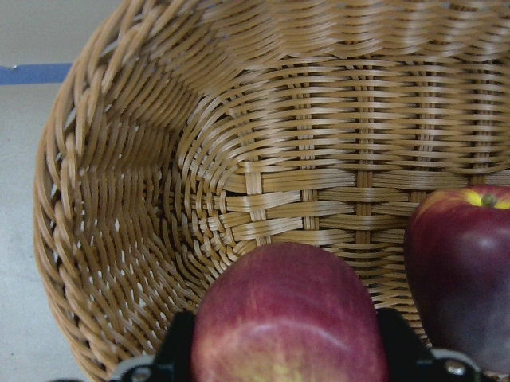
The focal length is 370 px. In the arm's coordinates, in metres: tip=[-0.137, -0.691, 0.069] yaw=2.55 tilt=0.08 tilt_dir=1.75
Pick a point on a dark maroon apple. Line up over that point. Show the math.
Dark maroon apple: at (288, 316)
Going straight down, the gripper lands at: (270, 270)
Error right in the picture ≈ -0.005 m, after correcting for the viewing angle (in raw pixels, the point is right of the landing spot)
Error up in the picture ≈ 0.028 m, after correcting for the viewing angle (in raw pixels, the point is below the landing spot)
Picture right, in the arm's axes = (cos(yaw), sin(yaw)) = (cos(2.55), sin(2.55)) = (-0.830, 0.558)
Picture up, in the arm's axes = (-sin(yaw), cos(yaw)) = (-0.558, -0.830)
Move = error right × picture right + error up × picture up = -0.005 × (-0.830, 0.558) + 0.028 × (-0.558, -0.830) = (-0.011, -0.026) m
Goal = tip + move = (-0.137, -0.691) + (-0.011, -0.026) = (-0.148, -0.717) m
Length of the move = √((-0.011)² + (-0.026)²) = 0.028 m
Lined up already (within 0.02 m)? 0.028 ≥ 0.02, so no
